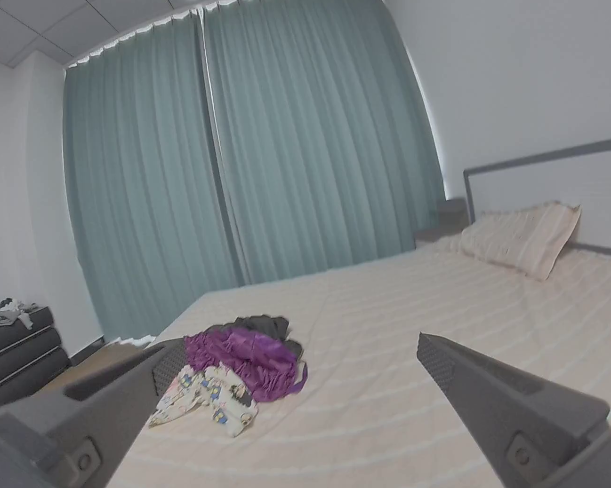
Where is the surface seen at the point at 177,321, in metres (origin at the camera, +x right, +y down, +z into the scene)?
(-0.668, 0.421, 1.168)

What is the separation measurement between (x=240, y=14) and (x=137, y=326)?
2955 mm

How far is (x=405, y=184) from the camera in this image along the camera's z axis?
6.049 ft

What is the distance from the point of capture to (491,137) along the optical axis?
1.159 m

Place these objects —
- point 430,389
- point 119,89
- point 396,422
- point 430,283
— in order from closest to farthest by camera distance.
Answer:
1. point 396,422
2. point 430,389
3. point 430,283
4. point 119,89

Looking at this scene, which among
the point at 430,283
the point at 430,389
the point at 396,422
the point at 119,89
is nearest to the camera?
the point at 396,422

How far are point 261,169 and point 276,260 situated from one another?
0.695m

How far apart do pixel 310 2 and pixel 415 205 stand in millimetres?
2044

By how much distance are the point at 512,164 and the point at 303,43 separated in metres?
1.767

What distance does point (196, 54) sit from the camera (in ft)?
5.140

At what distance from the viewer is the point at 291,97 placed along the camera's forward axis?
1.671 m

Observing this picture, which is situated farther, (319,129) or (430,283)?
(319,129)

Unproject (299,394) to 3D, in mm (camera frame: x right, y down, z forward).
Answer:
(-12, 363, 541)

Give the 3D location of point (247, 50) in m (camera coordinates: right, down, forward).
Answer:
(-0.469, -1.581, 1.594)

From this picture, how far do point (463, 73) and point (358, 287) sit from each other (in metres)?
1.490

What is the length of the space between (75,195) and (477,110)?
328.4 centimetres

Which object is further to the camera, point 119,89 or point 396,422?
point 119,89

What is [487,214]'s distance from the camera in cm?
132.0

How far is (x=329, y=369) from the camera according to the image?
611 millimetres

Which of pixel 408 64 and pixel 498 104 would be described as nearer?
pixel 498 104

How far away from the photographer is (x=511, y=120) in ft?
3.155

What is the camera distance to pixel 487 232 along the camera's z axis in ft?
3.654

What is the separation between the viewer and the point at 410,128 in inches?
69.33
